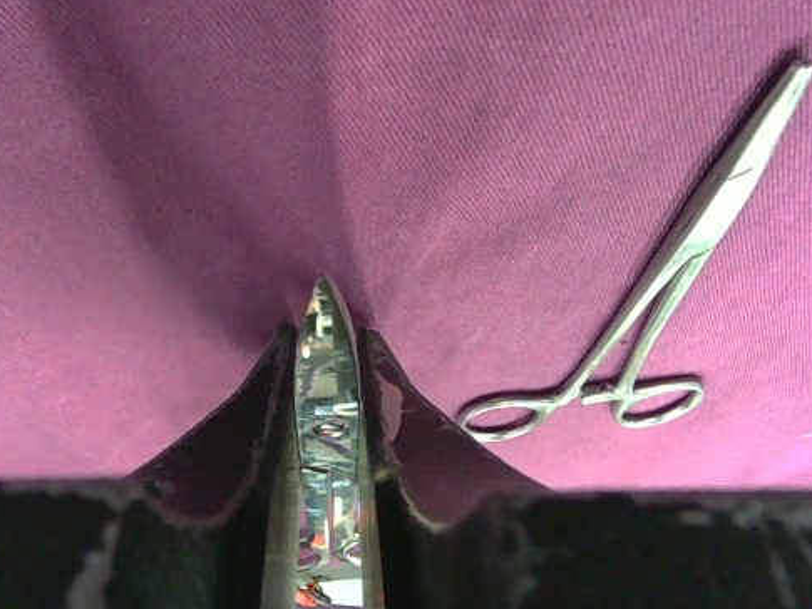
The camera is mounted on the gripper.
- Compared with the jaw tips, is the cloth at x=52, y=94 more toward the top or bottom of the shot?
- Top
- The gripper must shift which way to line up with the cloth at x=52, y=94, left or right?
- Left
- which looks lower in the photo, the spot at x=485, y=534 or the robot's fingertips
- The spot at x=485, y=534
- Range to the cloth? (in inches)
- About 3.5 inches
